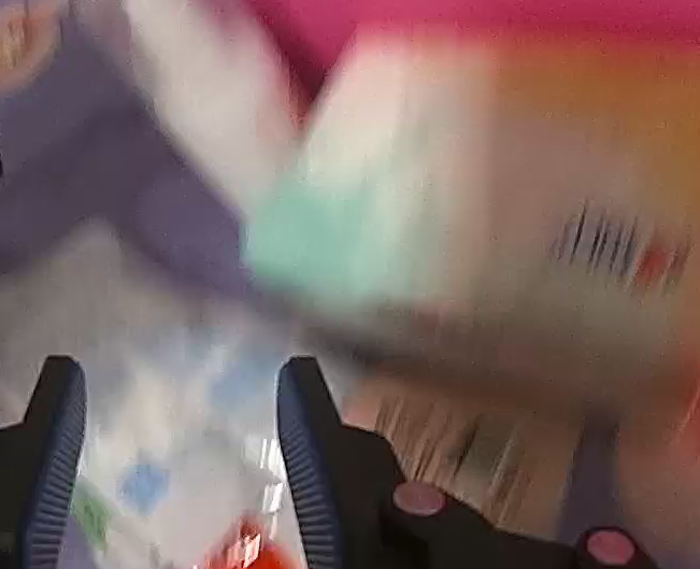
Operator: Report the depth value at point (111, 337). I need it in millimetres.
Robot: 205 millimetres
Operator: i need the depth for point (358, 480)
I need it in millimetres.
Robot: 93 millimetres
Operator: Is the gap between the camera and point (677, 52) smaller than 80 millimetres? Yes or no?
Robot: no
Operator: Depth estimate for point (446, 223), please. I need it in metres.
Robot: 0.161 metres
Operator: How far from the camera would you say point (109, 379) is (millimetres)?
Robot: 196 millimetres
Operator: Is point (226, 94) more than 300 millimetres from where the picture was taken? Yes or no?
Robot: no
